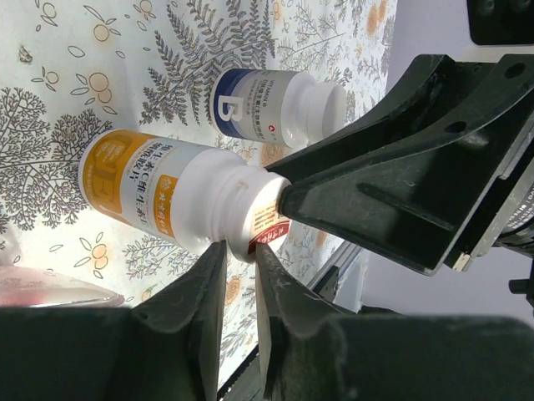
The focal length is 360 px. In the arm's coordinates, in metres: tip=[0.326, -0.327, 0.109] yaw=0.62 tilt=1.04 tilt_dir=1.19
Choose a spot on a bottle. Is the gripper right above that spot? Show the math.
Bottle: at (176, 187)
Where the gripper would land: (238, 249)
Offset right in the image ≈ -0.007 m
Offset up in the image ≈ 0.023 m
Image right, in the arm's axes = (cos(yaw), sin(yaw)) = (cos(0.62), sin(0.62)) = (0.814, 0.581)
Image up, in the arm's axes = (-sin(yaw), cos(yaw)) = (-0.581, 0.814)
Move = offset right · image right + offset up · image up = -0.007 · (0.814, 0.581) + 0.023 · (-0.581, 0.814) = (-0.019, 0.015) m
Goal = tip + move = (0.326, -0.327) + (-0.019, 0.015) = (0.307, -0.312) m
Length of the move = √((-0.019)² + 0.015²) = 0.024 m
Lined up (within 0.02 m)? 0.024 ≥ 0.02, so no
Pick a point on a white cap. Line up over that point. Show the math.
White cap: at (326, 104)
Where the gripper would land: (238, 249)
Offset right in the image ≈ 0.106 m
Offset up in the image ≈ 0.047 m
Image right, in the arm's axes = (cos(yaw), sin(yaw)) = (cos(0.62), sin(0.62)) = (0.814, 0.581)
Image up, in the arm's axes = (-sin(yaw), cos(yaw)) = (-0.581, 0.814)
Move = offset right · image right + offset up · image up = 0.106 · (0.814, 0.581) + 0.047 · (-0.581, 0.814) = (0.059, 0.100) m
Goal = tip + move = (0.326, -0.327) + (0.059, 0.100) = (0.385, -0.227) m
Length of the move = √(0.059² + 0.100²) = 0.116 m
Lined up before moving (within 0.02 m)? 0.116 ≥ 0.02, so no
